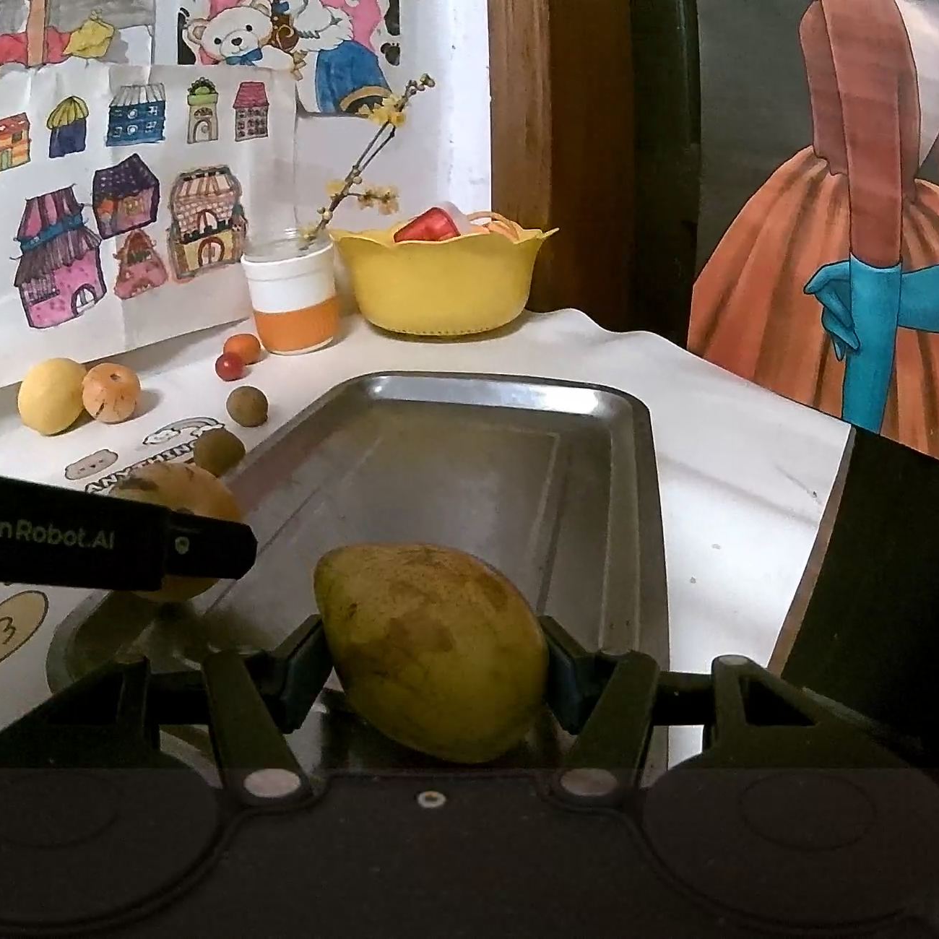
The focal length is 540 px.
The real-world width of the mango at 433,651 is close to 0.048 meters.
